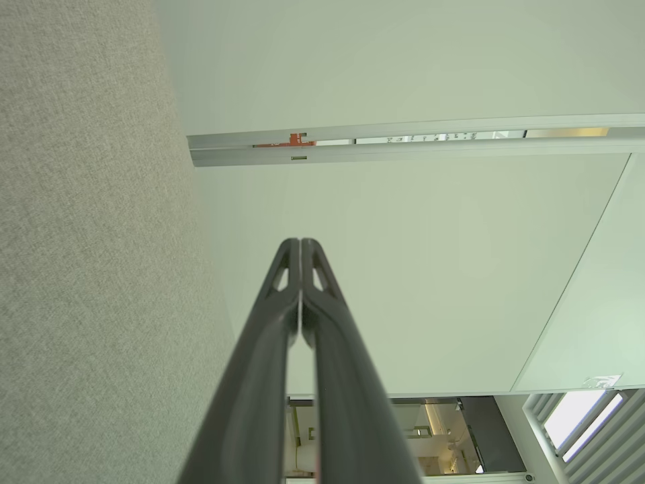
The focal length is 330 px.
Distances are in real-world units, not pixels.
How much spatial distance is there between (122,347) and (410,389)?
1.250 metres

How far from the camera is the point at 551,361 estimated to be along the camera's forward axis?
3.871ft

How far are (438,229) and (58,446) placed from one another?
33.12 inches

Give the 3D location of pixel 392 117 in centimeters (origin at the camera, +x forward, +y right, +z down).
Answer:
(69.5, 14.7, -26.3)

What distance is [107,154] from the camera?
21.5cm

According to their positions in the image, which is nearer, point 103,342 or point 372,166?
point 103,342

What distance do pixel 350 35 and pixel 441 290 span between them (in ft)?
2.351

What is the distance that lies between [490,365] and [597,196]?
664 mm

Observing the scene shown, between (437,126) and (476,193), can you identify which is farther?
(476,193)

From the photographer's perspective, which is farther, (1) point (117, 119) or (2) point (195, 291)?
(2) point (195, 291)

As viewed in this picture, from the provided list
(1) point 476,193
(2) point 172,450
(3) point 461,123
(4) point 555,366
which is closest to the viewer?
(2) point 172,450

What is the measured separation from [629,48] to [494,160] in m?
0.307

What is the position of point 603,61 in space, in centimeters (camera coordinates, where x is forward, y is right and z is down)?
(65.3, 54.9, -35.3)

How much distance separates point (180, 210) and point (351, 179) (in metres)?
0.500

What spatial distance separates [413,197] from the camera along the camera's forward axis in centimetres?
81.1

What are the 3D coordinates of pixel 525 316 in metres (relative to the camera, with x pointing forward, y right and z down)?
(1.071, 0.625, 0.229)

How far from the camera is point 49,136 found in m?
0.164

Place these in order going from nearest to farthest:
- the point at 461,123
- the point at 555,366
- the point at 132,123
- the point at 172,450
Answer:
the point at 132,123, the point at 172,450, the point at 461,123, the point at 555,366

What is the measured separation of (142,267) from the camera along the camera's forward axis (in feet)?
0.845

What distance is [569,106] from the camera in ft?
2.300

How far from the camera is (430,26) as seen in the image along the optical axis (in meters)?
0.603

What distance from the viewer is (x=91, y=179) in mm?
199

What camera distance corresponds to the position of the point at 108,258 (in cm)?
21.5
